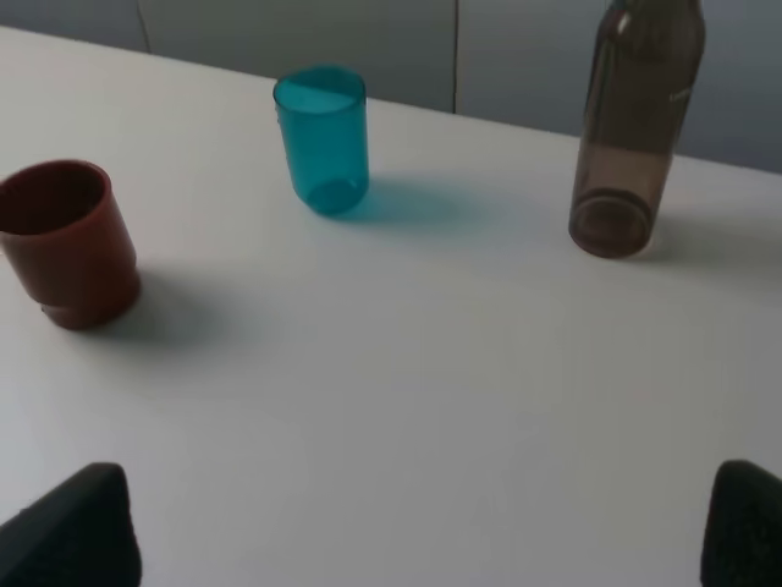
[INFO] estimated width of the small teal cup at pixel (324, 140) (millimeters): 54
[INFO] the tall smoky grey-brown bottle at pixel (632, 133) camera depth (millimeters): 422
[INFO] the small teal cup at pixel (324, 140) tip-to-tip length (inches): 4
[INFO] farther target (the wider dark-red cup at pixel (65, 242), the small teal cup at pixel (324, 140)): small teal cup
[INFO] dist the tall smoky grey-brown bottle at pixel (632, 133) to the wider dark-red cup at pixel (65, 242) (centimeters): 32
